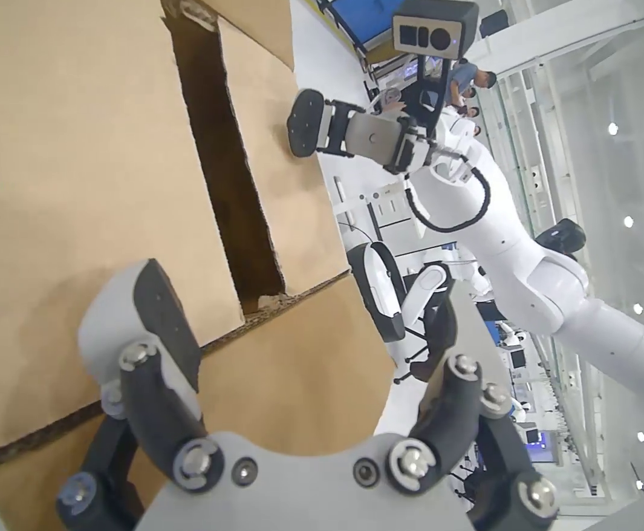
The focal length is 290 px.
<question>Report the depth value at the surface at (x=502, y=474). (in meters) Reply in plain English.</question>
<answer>Seen from the camera, the surface at (x=502, y=474) lies at a depth of 0.068 meters.</answer>
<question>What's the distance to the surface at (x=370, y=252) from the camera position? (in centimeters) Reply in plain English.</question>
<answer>The depth of the surface at (x=370, y=252) is 198.0 centimeters.</answer>
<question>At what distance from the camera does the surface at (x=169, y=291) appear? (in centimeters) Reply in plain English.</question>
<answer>The surface at (x=169, y=291) is at a depth of 10.2 centimeters.</answer>
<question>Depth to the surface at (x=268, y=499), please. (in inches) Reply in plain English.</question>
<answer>The camera sees the surface at (x=268, y=499) at a depth of 2.1 inches.</answer>
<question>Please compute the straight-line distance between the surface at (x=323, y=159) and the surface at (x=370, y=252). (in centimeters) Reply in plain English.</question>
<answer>The 3D distance between the surface at (x=323, y=159) and the surface at (x=370, y=252) comes to 95.1 centimeters.</answer>
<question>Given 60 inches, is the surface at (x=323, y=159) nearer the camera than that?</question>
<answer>no</answer>
